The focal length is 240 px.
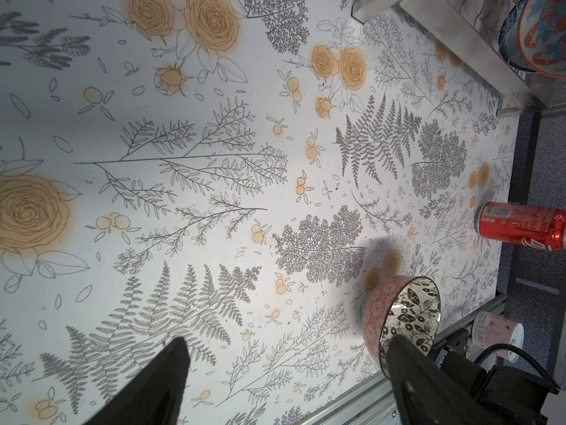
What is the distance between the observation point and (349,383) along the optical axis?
0.32 metres

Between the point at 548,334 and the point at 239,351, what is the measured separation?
727mm

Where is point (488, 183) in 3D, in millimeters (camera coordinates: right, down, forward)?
(402, -53, 460)

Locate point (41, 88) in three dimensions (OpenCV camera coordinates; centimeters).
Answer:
(-14.0, -6.8, 14.0)

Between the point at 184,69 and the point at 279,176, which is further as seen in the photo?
the point at 279,176

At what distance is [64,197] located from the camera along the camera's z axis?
0.15m

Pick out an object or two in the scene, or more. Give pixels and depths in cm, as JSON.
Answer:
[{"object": "black-and-white floral bowl", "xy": [410, 316], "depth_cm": 32.4}, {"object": "red can", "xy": [523, 230], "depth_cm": 38.6}]

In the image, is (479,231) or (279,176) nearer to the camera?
(279,176)

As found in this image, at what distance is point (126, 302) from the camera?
0.578 ft

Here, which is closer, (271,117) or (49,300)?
(49,300)

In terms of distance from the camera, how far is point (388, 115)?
11.47 inches

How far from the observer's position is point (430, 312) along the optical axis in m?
0.31

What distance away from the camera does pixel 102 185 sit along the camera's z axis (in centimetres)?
16.0

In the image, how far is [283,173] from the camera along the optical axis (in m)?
0.23

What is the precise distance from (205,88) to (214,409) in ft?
0.87

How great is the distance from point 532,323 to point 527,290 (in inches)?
2.78

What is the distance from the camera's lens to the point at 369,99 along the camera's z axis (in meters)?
0.27

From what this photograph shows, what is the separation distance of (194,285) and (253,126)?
0.446 feet
